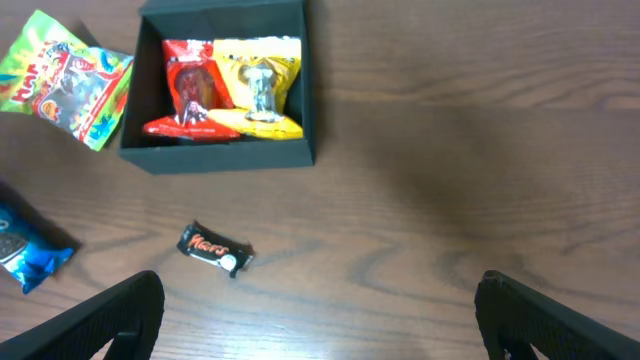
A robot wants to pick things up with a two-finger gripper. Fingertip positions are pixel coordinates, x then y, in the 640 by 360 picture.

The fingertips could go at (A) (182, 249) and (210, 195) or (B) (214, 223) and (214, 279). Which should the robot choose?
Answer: B

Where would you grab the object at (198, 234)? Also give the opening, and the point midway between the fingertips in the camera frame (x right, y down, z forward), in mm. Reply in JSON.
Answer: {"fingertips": [[202, 270], [221, 235]], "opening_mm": 43, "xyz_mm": [-118, 84, 365]}

